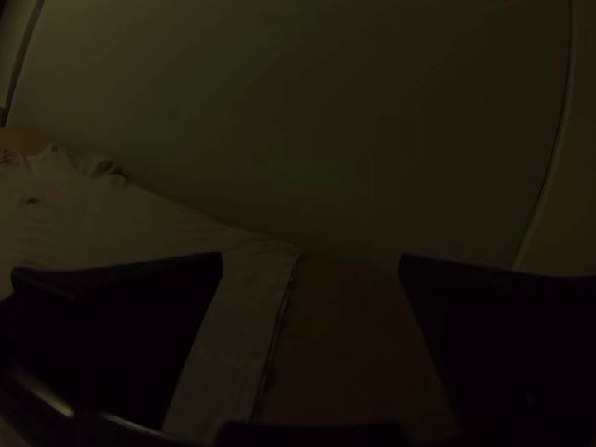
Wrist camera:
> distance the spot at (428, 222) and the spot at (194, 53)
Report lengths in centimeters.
62.8
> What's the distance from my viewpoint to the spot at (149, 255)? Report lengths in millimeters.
339
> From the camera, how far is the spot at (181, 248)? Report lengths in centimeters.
39.0
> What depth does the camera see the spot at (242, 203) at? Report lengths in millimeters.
594
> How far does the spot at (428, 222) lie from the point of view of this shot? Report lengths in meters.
0.565
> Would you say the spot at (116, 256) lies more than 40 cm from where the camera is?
no
